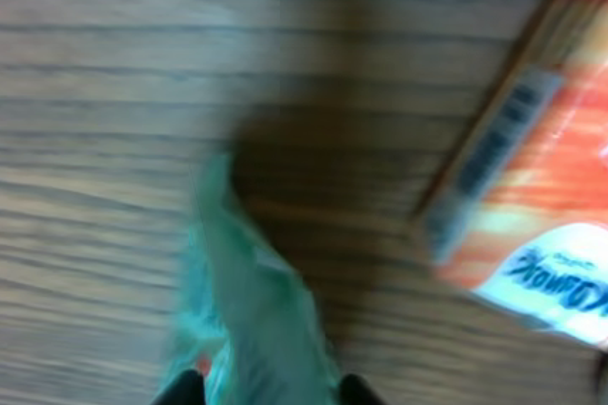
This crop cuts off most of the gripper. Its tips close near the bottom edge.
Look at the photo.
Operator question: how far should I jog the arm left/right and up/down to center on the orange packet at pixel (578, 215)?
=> 0.063m to the right, 0.034m up
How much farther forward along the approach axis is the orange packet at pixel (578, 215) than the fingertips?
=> 0.016m
